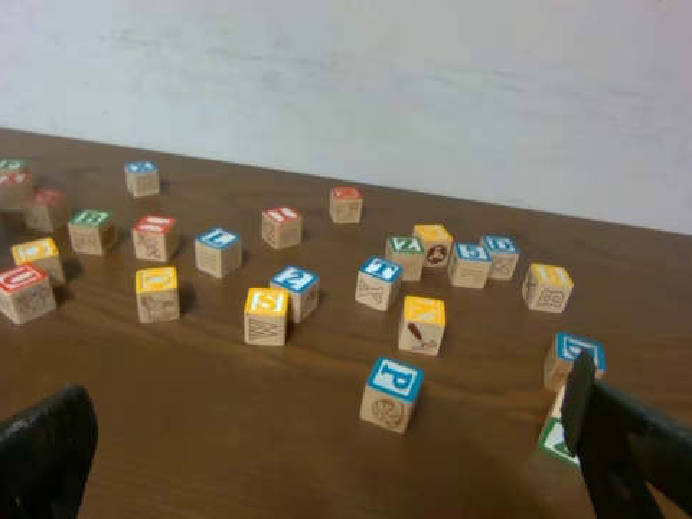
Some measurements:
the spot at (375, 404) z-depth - 29 cm
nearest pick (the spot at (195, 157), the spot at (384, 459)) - the spot at (384, 459)
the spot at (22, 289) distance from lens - 32 cm
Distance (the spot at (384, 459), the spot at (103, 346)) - 21 cm
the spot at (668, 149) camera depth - 54 cm
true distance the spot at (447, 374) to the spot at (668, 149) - 41 cm
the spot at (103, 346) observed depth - 33 cm
